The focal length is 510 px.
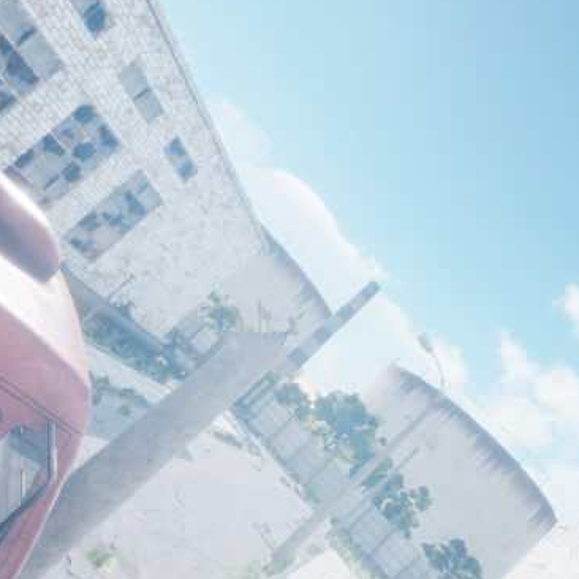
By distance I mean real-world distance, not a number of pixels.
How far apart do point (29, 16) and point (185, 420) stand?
19.8 metres

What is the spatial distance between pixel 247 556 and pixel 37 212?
1537cm

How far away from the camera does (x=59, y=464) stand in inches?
93.4

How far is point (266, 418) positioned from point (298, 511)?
19368 millimetres

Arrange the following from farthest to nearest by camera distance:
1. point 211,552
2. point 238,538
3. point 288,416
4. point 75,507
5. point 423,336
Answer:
point 288,416 → point 423,336 → point 238,538 → point 211,552 → point 75,507

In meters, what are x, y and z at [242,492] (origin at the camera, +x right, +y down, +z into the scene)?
(-2.17, 9.54, 22.53)

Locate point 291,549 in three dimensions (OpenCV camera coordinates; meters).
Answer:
(0.09, 9.77, 17.75)

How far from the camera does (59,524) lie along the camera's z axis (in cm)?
365

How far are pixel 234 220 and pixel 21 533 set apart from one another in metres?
32.5

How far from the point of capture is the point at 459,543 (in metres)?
45.3

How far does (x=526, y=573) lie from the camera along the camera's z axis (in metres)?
13.4

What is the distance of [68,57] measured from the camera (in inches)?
815

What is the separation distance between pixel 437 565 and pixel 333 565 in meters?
23.9

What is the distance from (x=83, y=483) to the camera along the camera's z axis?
3.75m

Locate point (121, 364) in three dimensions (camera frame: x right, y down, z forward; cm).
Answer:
(-772, 358, 2310)

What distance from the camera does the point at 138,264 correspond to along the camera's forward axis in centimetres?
3054

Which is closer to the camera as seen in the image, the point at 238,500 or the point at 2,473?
the point at 2,473

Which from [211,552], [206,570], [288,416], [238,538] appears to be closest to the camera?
[206,570]

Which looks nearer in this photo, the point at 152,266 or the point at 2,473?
the point at 2,473

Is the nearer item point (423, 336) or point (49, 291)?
point (49, 291)

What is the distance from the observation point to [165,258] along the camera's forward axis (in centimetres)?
3187

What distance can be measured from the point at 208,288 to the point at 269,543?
849 inches

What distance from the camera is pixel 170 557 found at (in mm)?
10893
